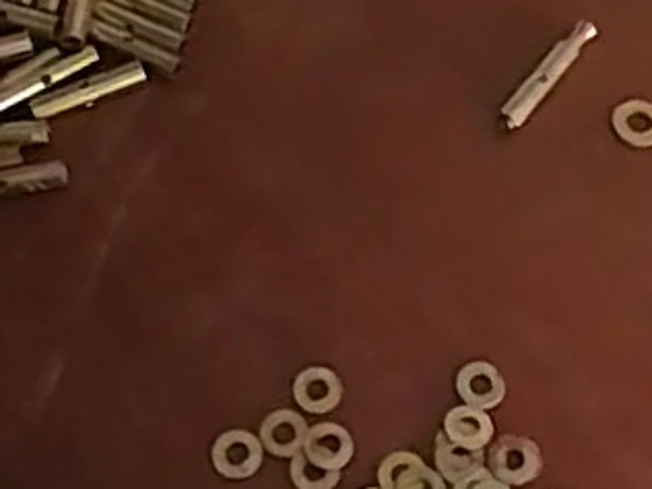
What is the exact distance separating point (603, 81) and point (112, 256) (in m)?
0.16

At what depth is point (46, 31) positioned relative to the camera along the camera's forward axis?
376 millimetres

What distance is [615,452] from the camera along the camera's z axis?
32.5 centimetres

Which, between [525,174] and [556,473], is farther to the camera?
[525,174]

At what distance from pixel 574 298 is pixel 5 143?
17.6 cm

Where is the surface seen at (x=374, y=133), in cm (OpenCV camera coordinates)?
(1.5, -3.5, 37.5)

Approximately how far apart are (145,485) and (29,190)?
98 millimetres

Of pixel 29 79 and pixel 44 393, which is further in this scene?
pixel 29 79

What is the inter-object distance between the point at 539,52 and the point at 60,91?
0.15 m

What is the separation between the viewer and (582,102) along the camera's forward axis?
0.38 meters

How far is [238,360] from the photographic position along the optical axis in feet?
1.10

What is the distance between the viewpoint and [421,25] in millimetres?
391

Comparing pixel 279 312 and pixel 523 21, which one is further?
pixel 523 21

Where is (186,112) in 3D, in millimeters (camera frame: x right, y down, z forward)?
(-44, -42, 377)

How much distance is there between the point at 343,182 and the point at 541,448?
0.10m

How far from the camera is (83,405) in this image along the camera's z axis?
1.085 feet

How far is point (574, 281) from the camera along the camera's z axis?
350 mm

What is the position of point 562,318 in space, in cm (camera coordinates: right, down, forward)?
(6.8, 2.1, 34.5)

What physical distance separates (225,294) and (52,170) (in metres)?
0.07

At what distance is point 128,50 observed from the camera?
1.246 ft

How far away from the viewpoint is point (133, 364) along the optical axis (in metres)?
0.34
